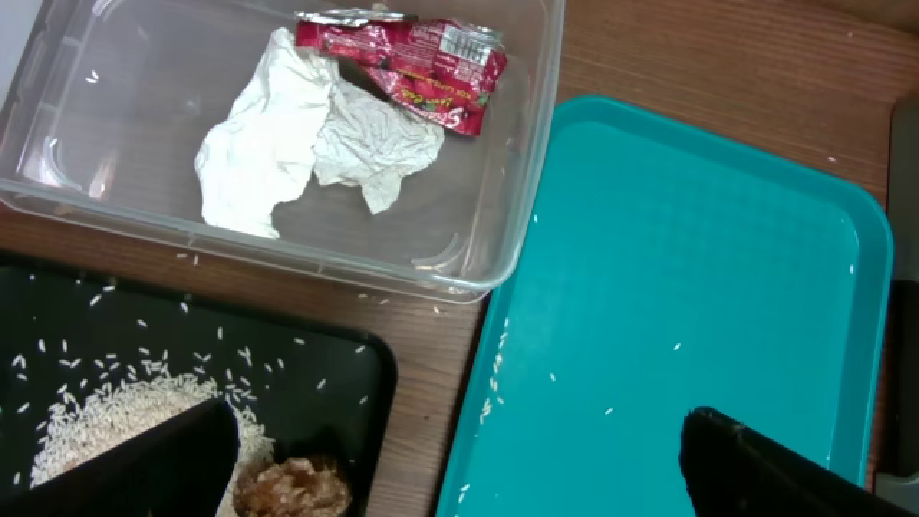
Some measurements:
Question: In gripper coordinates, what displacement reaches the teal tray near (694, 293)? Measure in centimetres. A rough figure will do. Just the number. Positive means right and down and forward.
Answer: 18, 11, 24

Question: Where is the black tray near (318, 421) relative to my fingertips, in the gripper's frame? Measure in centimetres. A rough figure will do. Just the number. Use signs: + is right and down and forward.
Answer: -9, 15, 15

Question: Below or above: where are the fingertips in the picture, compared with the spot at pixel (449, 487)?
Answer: above

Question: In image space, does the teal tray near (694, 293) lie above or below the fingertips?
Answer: above

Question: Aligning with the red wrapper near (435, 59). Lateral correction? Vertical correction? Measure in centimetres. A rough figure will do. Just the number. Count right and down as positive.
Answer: -2, -6

